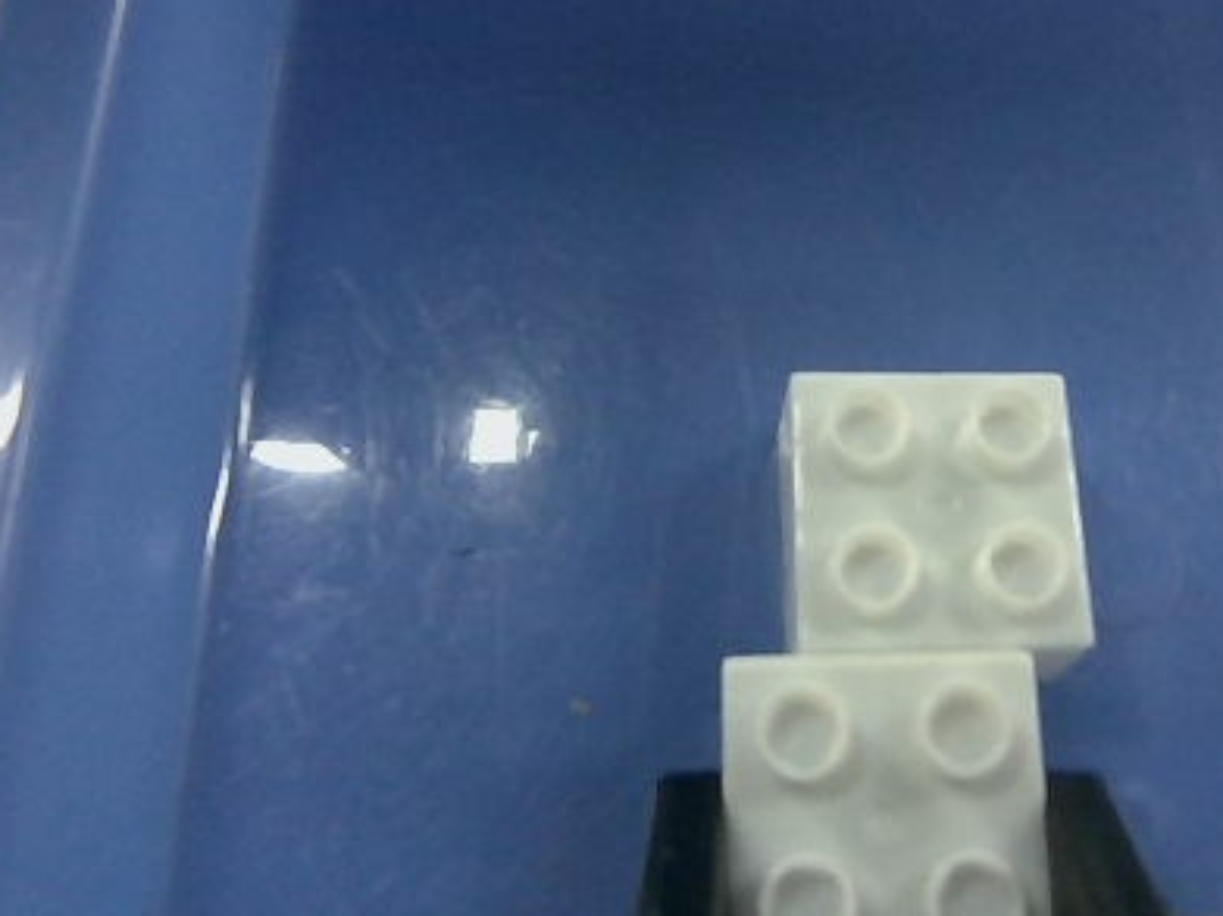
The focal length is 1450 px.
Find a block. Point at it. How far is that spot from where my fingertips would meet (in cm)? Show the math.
Where the fingertips would meet: at (879, 864), depth ≈ 16.0 cm
Block: at (880, 770), depth ≈ 14.7 cm
Ahead = object depth - fingertip depth = 14.7 - 16.0 = -1.3 cm
Right of the fingertips ≈ -0.1 cm
Down from the fingertips ≈ -1.4 cm
Straight-line distance = √(ahead² + right² + down²) = √((-1.3)² + (-0.1)² + (-1.4)²) = 1.9 cm
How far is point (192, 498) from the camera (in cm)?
17.2
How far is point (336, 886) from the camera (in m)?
0.16
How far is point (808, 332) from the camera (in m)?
0.19
